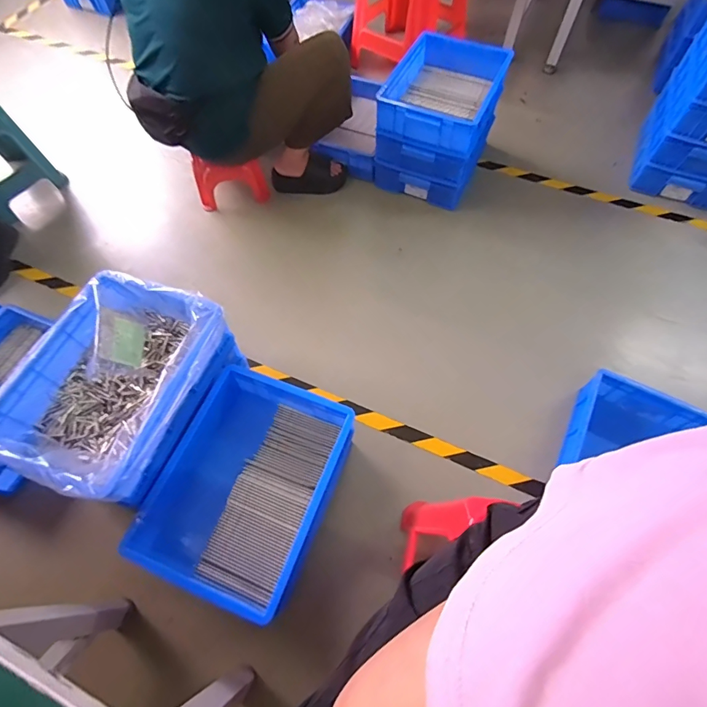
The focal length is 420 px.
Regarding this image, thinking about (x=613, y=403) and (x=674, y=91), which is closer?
(x=613, y=403)

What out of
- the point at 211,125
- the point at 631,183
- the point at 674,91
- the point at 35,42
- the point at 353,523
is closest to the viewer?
the point at 353,523

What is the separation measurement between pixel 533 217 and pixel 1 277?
5.181 ft

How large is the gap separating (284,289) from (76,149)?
0.952 metres

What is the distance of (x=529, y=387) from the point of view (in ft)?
3.849

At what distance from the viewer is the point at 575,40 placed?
1.777 metres

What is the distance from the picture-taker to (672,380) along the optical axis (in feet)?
3.636

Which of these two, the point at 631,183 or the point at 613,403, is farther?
the point at 631,183

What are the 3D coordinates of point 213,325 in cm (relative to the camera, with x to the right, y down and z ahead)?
(-28.2, -5.6, 84.5)

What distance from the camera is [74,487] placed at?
2.202ft

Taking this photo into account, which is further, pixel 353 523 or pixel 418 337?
pixel 418 337

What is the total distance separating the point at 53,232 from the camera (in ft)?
4.377

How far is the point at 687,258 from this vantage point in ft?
3.992

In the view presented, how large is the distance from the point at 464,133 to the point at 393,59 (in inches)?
24.85

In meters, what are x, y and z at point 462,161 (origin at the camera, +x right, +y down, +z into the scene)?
(0.311, -0.549, 1.202)

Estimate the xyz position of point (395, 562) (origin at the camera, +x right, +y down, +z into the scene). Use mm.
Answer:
(91, 451, 907)

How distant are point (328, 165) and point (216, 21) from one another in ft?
1.521

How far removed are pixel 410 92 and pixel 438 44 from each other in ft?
0.610

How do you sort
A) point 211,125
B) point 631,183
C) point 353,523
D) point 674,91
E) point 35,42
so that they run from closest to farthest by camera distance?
point 353,523
point 211,125
point 674,91
point 631,183
point 35,42

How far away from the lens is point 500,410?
119.3cm

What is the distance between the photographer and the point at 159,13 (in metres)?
0.929

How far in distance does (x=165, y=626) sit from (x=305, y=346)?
0.741 m

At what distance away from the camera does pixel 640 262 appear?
3.963ft
